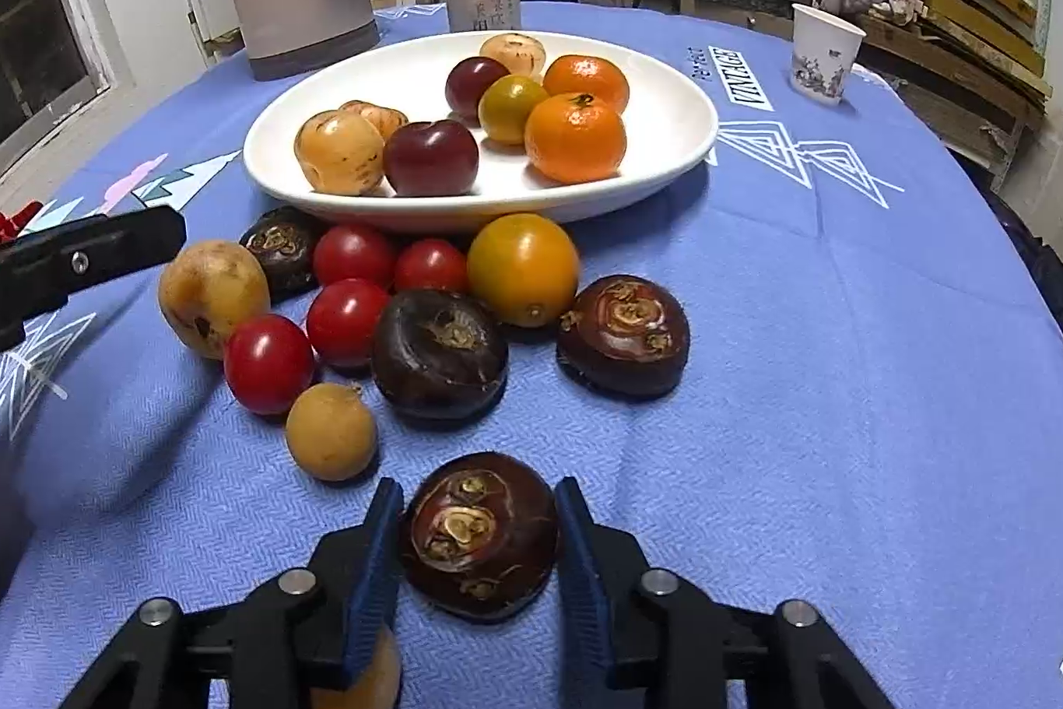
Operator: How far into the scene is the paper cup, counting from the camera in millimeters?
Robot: around 282 millimetres
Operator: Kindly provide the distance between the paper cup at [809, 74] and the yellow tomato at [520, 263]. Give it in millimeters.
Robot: around 391 millimetres
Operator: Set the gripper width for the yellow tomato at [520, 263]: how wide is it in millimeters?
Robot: around 35 millimetres
